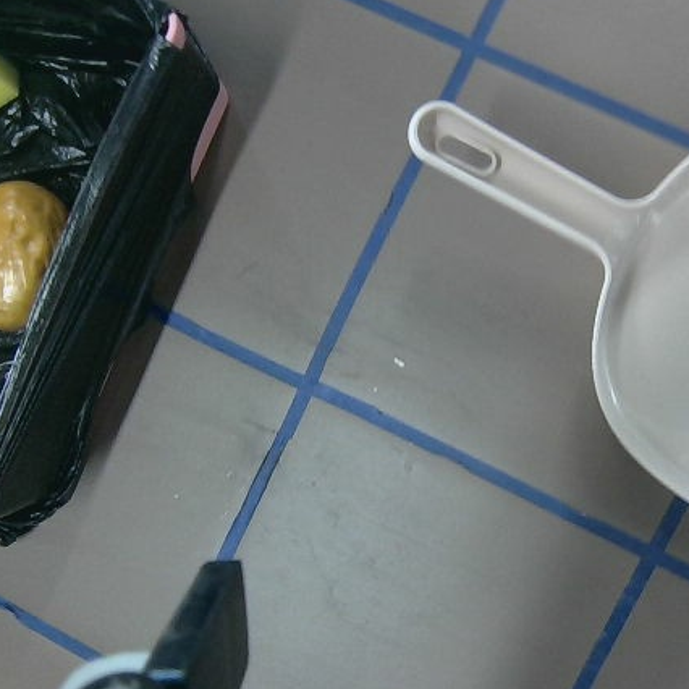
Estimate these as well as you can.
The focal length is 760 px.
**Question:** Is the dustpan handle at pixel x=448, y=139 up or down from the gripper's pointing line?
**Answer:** up

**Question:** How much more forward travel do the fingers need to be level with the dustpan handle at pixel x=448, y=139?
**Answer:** 0.309 m

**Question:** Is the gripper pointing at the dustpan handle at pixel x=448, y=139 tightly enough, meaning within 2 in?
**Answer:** no

